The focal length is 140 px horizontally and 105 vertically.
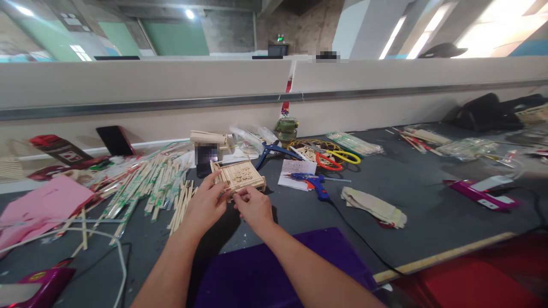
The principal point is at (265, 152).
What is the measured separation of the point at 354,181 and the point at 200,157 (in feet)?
1.748

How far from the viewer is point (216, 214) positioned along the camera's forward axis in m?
0.257

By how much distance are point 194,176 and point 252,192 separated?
0.267 metres

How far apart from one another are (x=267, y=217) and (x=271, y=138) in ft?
1.273

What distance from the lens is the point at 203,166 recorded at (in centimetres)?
48.2

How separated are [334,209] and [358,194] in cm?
8.3

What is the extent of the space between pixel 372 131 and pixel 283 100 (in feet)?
2.105

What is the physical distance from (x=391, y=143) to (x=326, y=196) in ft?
1.862

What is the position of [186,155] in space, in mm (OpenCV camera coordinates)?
(-339, 16, 584)

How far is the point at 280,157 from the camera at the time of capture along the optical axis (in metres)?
0.561

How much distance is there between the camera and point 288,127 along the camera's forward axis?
0.545m

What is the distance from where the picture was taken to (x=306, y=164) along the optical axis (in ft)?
1.431

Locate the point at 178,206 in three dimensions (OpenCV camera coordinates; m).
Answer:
(-0.227, 0.190, 0.358)

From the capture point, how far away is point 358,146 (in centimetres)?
60.1

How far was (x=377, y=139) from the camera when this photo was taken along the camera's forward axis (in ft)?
2.250

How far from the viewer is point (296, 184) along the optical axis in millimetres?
421

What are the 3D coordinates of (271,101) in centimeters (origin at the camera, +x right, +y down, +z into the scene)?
(2.7, -25.6, 50.7)

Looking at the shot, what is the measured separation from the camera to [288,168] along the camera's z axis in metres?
0.461
